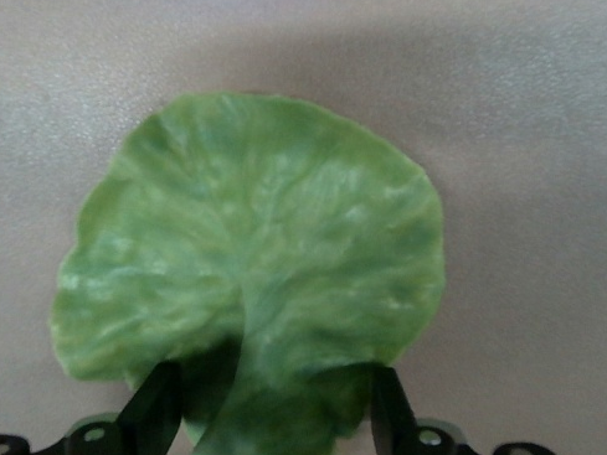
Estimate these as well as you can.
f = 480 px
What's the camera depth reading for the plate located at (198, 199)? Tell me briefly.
I can't spot any plate.
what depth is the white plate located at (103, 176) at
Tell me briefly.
I don't see a white plate.
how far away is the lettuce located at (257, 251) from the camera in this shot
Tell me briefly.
Estimated at 134 mm.
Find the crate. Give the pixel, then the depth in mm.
I can't answer that: there isn't a crate in the photo.
